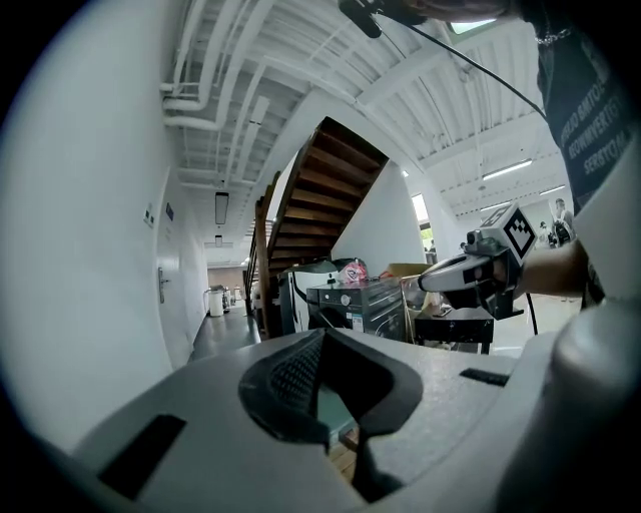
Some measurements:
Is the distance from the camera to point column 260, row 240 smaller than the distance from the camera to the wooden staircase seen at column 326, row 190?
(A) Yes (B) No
(B) No
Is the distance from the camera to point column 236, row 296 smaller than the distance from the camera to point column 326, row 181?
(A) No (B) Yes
(A) No
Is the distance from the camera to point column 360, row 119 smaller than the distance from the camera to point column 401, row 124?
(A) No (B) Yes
(B) Yes
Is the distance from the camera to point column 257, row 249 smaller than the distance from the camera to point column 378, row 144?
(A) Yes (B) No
(B) No
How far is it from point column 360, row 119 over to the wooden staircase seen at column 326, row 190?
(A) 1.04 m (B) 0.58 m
(A) 1.04 m
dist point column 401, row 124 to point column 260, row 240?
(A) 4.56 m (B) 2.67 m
(B) 2.67 m
